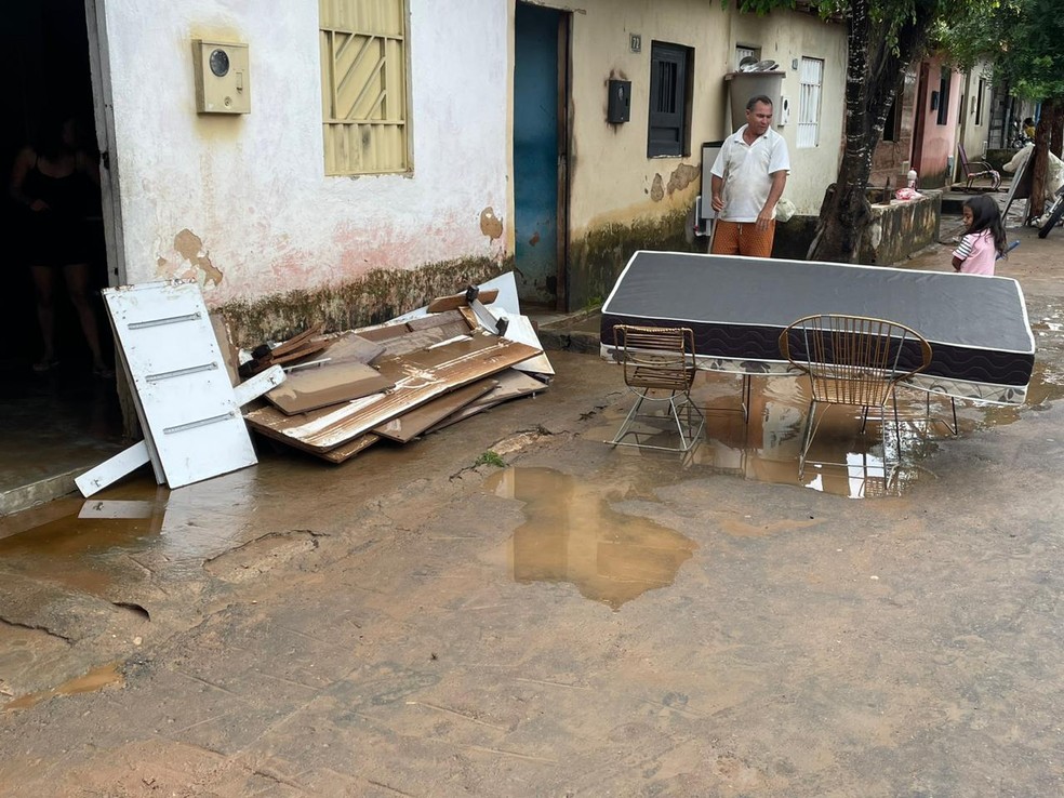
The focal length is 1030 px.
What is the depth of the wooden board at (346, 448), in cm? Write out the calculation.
Opposite edges: (325, 460), (379, 437)
Actual size ~ 32.2 cm
Size in the image = sqrt((379 - 325)**2 + (460 - 437)**2) = 59 px
Depth = focal length * actual size / size in the image = 1030 * 32.2 / 59 = 562.1 cm
